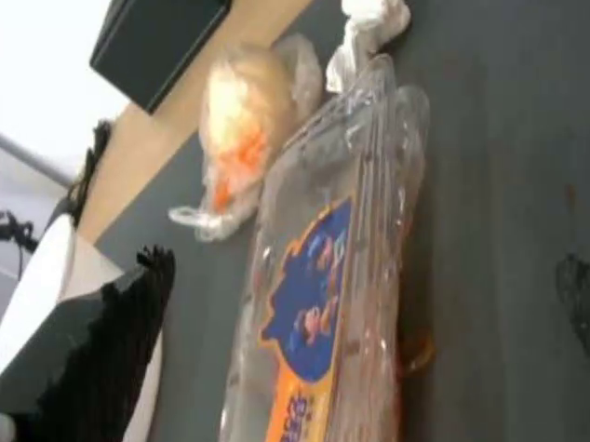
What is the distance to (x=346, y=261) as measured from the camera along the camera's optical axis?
19.7 cm

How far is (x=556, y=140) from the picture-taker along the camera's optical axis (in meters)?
0.179

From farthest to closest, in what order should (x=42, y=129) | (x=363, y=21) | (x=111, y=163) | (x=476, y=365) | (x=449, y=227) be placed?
1. (x=42, y=129)
2. (x=111, y=163)
3. (x=363, y=21)
4. (x=449, y=227)
5. (x=476, y=365)

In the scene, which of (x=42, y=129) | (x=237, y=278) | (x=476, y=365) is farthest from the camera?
(x=42, y=129)

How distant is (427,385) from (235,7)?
1.541ft

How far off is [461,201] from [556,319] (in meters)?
0.061

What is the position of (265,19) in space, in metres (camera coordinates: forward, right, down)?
(0.478, -0.029, -0.154)

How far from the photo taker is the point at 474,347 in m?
0.175

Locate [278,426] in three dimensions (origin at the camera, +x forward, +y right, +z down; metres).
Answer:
(0.191, -0.007, 0.066)

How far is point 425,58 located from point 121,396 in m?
0.212

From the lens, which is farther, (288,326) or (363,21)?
(363,21)

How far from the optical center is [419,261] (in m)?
0.210

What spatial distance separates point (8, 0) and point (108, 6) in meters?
0.156

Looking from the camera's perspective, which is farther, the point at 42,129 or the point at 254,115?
the point at 42,129

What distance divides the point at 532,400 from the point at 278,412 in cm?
10.2

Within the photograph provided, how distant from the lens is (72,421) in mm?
83

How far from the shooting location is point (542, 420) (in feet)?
0.484

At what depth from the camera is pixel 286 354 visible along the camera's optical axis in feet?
0.667

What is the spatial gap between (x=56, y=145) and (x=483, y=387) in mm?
992

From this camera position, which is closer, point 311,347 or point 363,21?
point 311,347

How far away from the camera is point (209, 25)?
23.60 inches

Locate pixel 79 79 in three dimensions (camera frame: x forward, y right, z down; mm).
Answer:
(846, -382, -187)

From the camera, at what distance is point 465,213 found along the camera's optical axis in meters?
0.199
